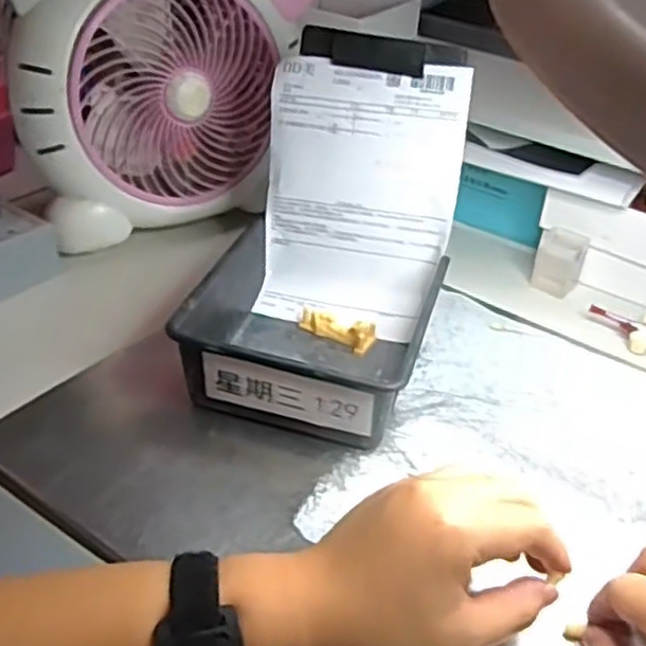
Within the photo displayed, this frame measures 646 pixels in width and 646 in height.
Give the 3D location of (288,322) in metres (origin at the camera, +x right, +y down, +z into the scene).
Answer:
(-0.027, 0.000, 0.604)

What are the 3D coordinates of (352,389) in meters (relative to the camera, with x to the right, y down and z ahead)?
(0.018, 0.041, 0.465)

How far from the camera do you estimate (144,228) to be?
70.3 centimetres

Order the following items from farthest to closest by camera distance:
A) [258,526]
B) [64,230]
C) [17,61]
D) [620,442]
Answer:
[64,230], [17,61], [620,442], [258,526]

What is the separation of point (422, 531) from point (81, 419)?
274 millimetres

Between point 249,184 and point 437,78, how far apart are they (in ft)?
0.77

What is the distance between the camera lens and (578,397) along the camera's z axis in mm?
554

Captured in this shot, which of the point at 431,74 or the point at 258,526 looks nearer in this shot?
the point at 258,526

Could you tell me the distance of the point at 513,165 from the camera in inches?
26.45

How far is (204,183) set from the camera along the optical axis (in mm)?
710

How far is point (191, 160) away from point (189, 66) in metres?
0.08

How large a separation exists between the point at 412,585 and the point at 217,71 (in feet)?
1.60

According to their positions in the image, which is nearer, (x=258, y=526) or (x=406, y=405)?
(x=258, y=526)

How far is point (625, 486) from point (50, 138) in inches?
19.72

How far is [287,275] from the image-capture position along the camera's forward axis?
625 millimetres

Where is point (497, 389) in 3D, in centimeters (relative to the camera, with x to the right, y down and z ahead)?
(12.8, 4.9, 55.2)

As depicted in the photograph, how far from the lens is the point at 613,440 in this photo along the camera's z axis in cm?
51.7

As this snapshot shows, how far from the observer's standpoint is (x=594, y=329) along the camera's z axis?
0.63 m

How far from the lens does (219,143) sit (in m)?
0.70

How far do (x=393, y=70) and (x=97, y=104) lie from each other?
0.24 m

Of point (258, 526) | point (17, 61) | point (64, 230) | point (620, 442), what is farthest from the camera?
point (64, 230)

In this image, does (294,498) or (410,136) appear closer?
(294,498)

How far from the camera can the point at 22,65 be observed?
587 mm
